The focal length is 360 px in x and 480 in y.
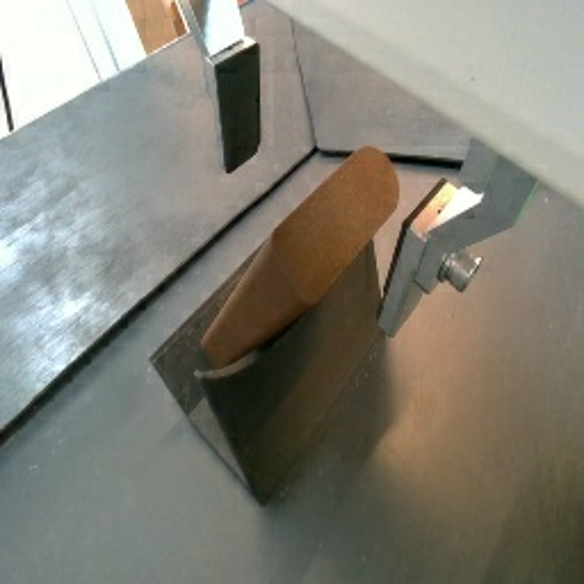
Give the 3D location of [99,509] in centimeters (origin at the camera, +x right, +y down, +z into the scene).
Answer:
(-11.8, 10.2, 22.4)

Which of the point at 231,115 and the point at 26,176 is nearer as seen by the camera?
the point at 231,115

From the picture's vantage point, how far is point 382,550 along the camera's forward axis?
15.9cm

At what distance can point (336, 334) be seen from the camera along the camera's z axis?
206mm

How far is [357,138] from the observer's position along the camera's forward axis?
1.394 feet

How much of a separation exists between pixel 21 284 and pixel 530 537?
1.321 feet

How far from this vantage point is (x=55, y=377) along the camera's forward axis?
1.044 feet

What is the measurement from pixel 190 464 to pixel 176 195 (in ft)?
0.821

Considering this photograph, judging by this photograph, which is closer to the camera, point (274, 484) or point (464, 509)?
point (464, 509)

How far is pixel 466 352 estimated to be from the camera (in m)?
0.209

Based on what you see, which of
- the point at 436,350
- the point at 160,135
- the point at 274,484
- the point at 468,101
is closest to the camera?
the point at 468,101

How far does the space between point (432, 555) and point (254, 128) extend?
165 millimetres

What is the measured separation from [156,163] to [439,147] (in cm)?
30.4

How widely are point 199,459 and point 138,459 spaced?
0.048 m

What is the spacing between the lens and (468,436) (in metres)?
0.178

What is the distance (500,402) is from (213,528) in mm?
159

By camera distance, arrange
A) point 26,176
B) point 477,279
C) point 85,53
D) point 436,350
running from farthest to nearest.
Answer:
1. point 85,53
2. point 26,176
3. point 477,279
4. point 436,350

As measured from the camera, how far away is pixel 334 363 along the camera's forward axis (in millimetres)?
210

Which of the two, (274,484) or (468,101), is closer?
(468,101)

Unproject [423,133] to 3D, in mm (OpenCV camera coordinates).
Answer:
(140, -123, 361)

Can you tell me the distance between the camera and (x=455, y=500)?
0.162 metres

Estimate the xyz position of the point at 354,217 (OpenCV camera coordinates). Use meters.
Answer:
(0.026, -0.021, 0.133)

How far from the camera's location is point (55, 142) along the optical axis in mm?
381
